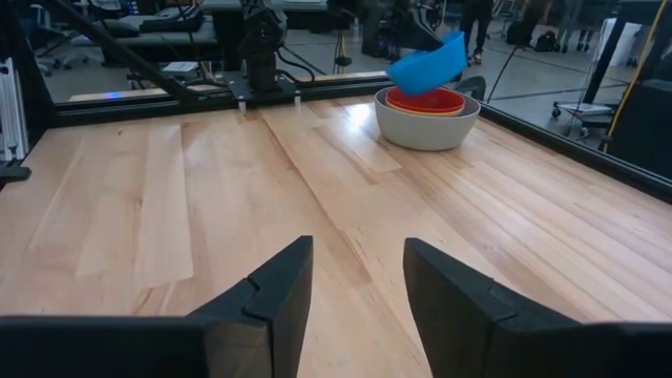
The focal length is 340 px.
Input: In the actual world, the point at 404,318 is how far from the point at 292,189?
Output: It comes to 205mm.
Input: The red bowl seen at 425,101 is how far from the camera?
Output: 537mm from the camera.
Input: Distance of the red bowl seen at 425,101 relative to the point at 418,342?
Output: I get 394mm.
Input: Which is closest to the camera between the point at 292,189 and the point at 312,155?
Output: The point at 292,189 is in front.
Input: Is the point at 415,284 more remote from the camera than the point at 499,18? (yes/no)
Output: no
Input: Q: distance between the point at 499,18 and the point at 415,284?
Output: About 6400mm apart.
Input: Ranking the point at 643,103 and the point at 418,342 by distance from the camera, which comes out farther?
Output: The point at 643,103 is the more distant one.
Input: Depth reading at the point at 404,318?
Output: It's roughly 263mm from the lens.
